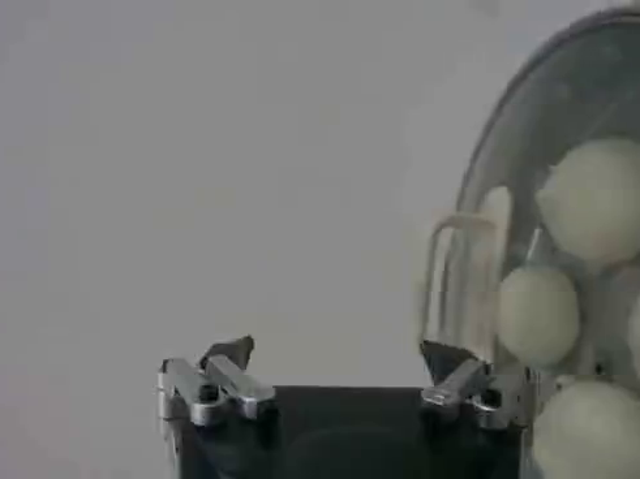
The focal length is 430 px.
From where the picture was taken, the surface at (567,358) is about 30 centimeters away.
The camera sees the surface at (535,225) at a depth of 34 centimeters.
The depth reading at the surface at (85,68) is 54 centimeters.
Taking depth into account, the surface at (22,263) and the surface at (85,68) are 27 centimeters apart.
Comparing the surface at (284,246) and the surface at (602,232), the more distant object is the surface at (284,246).
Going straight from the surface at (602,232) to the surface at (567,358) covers 10 centimeters.
